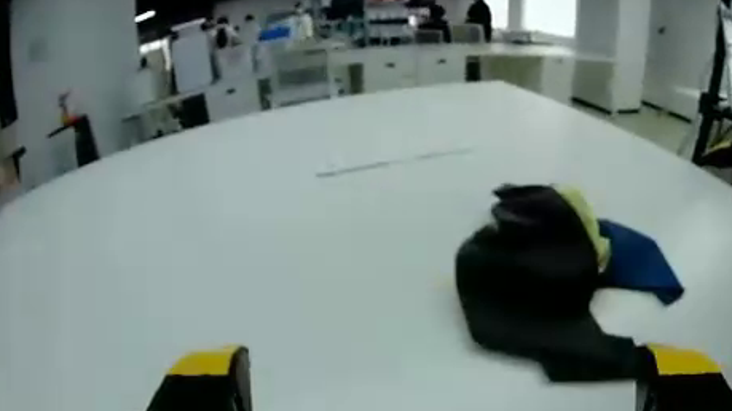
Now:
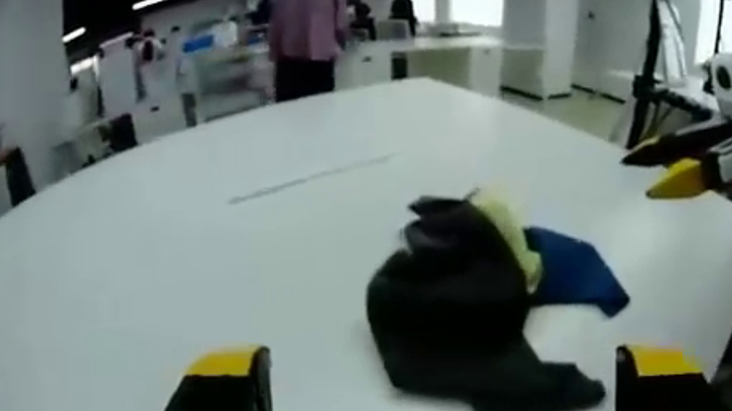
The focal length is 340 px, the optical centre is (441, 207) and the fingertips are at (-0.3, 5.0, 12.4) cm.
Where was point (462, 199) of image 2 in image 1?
[545, 186]
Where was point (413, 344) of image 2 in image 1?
[495, 307]
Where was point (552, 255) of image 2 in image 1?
[619, 245]
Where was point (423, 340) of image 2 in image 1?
[503, 304]
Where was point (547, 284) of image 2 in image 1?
[614, 268]
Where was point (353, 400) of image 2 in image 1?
[432, 355]
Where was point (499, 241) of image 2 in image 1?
[577, 222]
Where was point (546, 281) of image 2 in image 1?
[612, 265]
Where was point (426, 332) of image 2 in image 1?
[507, 297]
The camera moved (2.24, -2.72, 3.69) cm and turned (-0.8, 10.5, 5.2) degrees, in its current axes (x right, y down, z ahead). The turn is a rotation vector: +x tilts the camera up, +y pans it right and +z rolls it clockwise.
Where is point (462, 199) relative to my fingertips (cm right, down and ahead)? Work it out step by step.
Match in image 1: (545, 186)
Lens distortion: small
Corrected for the turn = (545, 186) rotated by (0.8, -10.5, -5.2) degrees = (478, 176)
Parallax in y = 176 − 199 = -23 px
Pixels from centre = 176 − 207 = -31 px
Depth = (focal length × move down − pixels from centre × move ahead) ÷ parallax = (340 × (-2.72) − (-31) × 3.69) ÷ (-23) = (-924.8 − (-114.39)) ÷ (-23) = -810.41 ÷ (-23) = 35.2 cm
Right of the camera = (x − centre x) × depth ÷ focal length = (462 − 441) × 35.2 ÷ 340 = 2.2 cm
Down from the camera = (y − centre y) × depth ÷ focal length = (199 − 207) × 35.2 ÷ 340 = -0.8 cm
From the fingertips = (right, down, depth) − fingertips = (2.2, -0.8, 35.2) − (-0.3, 5.0, 12.4) = (2.5, -5.8, 22.8) cm
Between the fingers? no
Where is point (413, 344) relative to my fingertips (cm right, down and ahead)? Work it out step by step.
Match in image 1: (495, 307)
Lens distortion: too large to triangulate
Depth ≈ 24.3 cm
Right of the camera ≈ -2.1 cm
Down from the camera ≈ 10.4 cm
From the fingertips = (right, down, depth) − fingertips = (-2.1, 10.4, 24.3) − (-0.3, 5.0, 12.4) = (-1.8, 5.4, 11.9) cm
Between the fingers? no
